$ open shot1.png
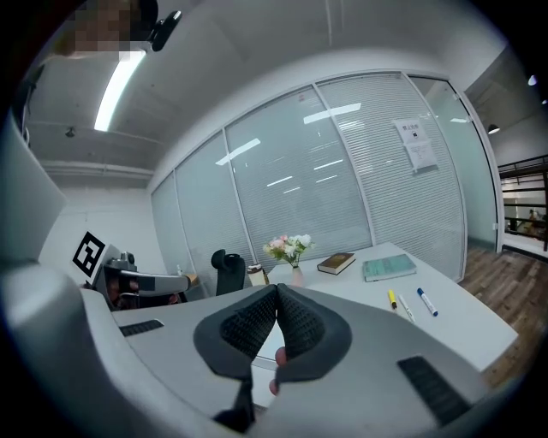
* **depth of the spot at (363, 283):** 20.6 in
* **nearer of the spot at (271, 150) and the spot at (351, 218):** the spot at (351, 218)
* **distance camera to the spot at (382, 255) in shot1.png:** 27.6 in
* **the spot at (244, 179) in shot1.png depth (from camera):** 50.4 in
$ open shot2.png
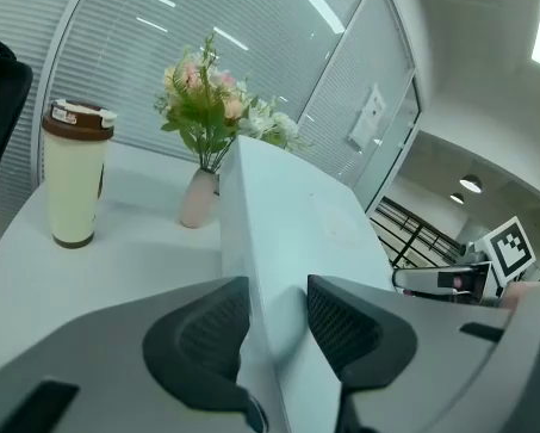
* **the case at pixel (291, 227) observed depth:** 5.8 in
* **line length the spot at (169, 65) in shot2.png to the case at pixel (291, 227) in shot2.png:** 29.0 in
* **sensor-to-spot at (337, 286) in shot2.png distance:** 3.8 in
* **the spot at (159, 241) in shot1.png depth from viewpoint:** 78.9 in
